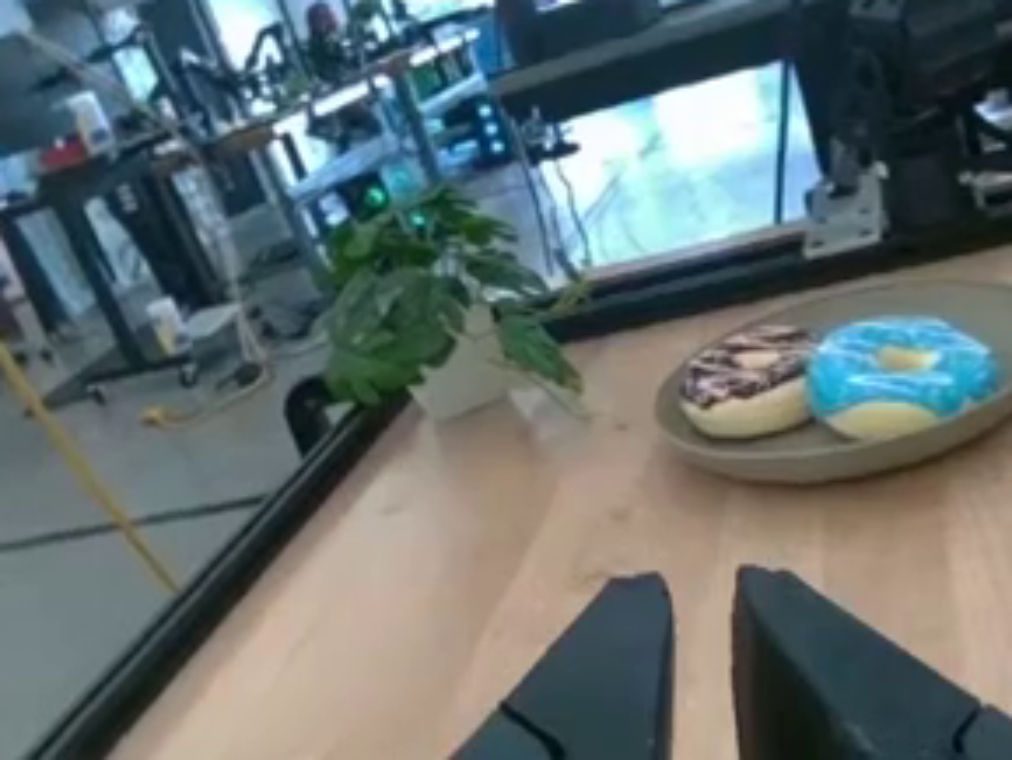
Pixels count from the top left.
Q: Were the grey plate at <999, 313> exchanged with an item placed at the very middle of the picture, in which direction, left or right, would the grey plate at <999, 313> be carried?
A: left
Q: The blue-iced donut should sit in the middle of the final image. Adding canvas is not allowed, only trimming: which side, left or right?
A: left
